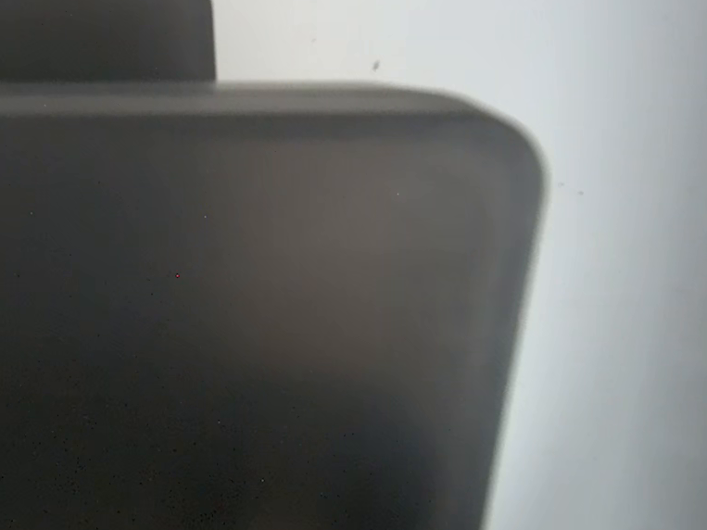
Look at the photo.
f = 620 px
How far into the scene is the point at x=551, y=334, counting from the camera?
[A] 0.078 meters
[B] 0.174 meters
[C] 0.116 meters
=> [B]
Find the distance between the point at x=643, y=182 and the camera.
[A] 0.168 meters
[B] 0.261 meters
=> [A]
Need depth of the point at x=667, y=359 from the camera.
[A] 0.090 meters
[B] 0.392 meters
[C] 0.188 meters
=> [C]
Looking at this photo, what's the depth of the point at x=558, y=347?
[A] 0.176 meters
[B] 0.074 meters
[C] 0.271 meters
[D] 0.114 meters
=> [A]
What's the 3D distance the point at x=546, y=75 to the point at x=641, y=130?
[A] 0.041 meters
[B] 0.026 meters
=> [B]
